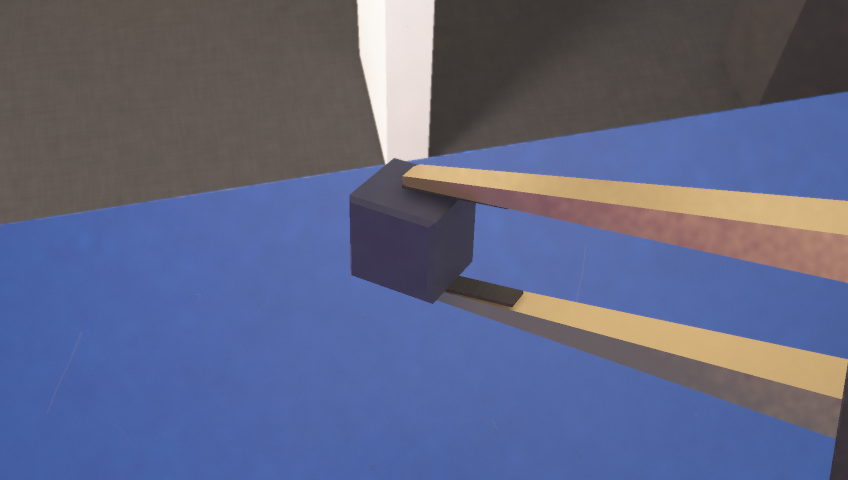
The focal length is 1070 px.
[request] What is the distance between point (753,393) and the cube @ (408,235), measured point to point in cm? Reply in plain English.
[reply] I'd say 9.1 cm.
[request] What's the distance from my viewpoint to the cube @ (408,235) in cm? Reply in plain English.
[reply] That's 26.8 cm.
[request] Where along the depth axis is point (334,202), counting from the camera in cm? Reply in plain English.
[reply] Roughly 42.2 cm from the viewpoint.
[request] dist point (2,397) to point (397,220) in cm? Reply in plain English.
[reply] Best guess: 18.8 cm.
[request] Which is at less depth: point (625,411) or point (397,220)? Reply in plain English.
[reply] I'd say point (397,220).
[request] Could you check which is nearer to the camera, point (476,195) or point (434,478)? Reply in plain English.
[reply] Point (476,195), by the look of it.
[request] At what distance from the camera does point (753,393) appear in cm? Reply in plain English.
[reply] Somewhere near 24.7 cm.
